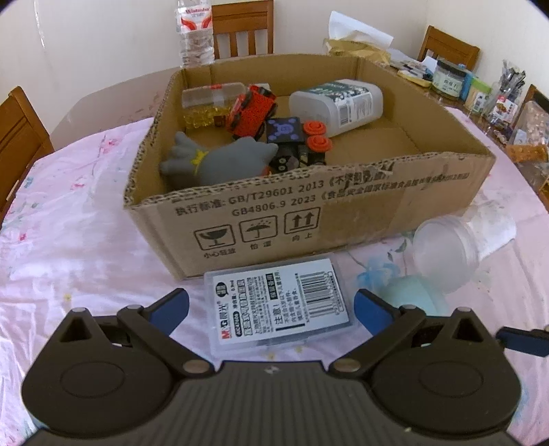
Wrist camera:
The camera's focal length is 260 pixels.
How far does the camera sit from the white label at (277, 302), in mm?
~148 mm

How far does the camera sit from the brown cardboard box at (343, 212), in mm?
~143 mm

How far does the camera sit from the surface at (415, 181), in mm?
~134 mm

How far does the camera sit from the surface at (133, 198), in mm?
~112 mm

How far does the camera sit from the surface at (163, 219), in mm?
~114 mm

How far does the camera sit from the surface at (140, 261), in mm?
~173 mm

